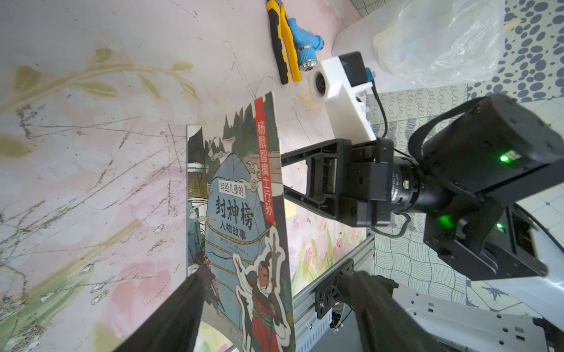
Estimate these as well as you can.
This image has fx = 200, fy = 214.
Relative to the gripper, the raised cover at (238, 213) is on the left.
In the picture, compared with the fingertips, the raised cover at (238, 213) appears higher.
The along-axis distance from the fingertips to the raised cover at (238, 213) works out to 3 in.
